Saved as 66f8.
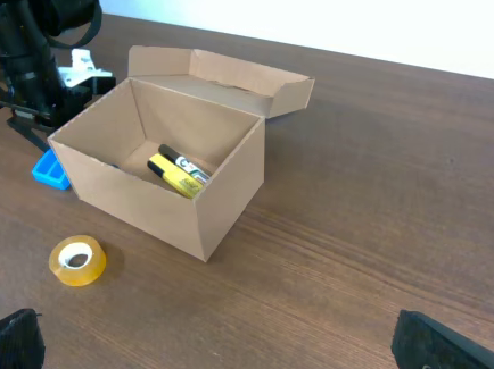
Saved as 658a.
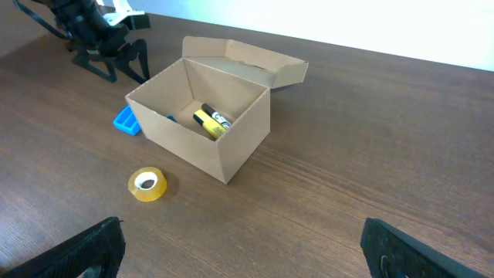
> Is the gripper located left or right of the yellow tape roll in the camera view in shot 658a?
right
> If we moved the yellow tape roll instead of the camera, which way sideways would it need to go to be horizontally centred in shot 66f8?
right
